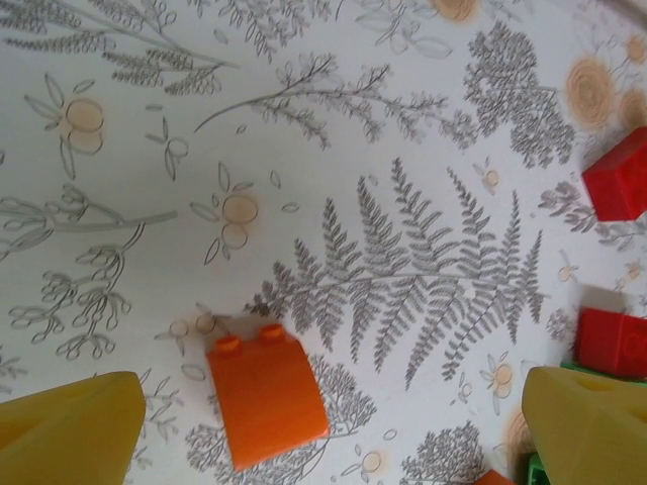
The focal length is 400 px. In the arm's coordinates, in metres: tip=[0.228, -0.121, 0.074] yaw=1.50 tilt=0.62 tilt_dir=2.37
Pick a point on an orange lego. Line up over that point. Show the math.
Orange lego: pixel (273, 409)
Where the gripper would land: (278, 345)
Gap right in the picture ≈ -0.006 m
Gap up in the picture ≈ -0.017 m
Picture right, in the arm's axes = (cos(yaw), sin(yaw)) = (cos(1.50), sin(1.50)) = (0.071, 0.997)
Picture up, in the arm's axes = (-sin(yaw), cos(yaw)) = (-0.997, 0.071)
Move = gap right × picture right + gap up × picture up = -0.006 × (0.071, 0.997) + (-0.017) × (-0.997, 0.071) = (0.017, -0.007) m
New position = tip + move = (0.228, -0.121) + (0.017, -0.007) = (0.245, -0.128) m
Length of the move = √(0.017² + (-0.007)²) = 0.018 m
Lined up before the move (within 0.02 m)? 0.018 < 0.02, so yes
